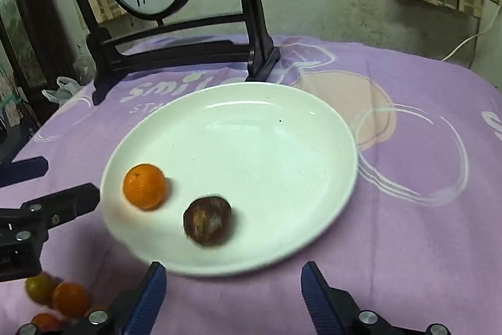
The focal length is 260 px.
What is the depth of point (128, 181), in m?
0.233
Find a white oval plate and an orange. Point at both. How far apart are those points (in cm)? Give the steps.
White oval plate: at (271, 148), depth ≈ 26.9 cm
Orange: at (145, 185), depth ≈ 22.8 cm
Gap in the image plane ≈ 12.8 cm
Depth gap = 26.9 - 22.8 = 4.1 cm
Total distance = √(gap in the image plane² + depth gap²) = √(12.8² + 4.1²) = 13.4 cm
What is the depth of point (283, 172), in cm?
24.5
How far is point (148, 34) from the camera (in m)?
0.375
